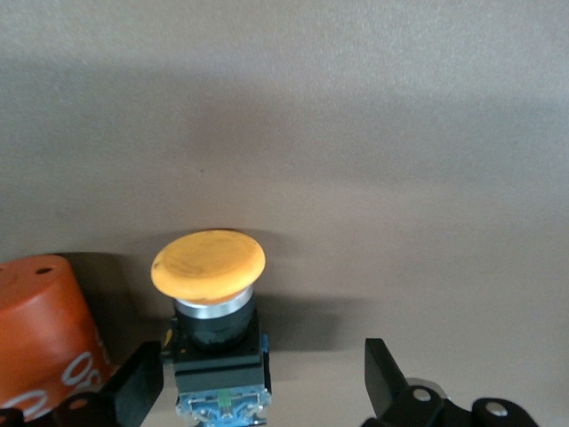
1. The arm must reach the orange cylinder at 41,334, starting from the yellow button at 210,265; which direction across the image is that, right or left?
Left
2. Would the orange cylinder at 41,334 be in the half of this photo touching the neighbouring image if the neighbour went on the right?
No
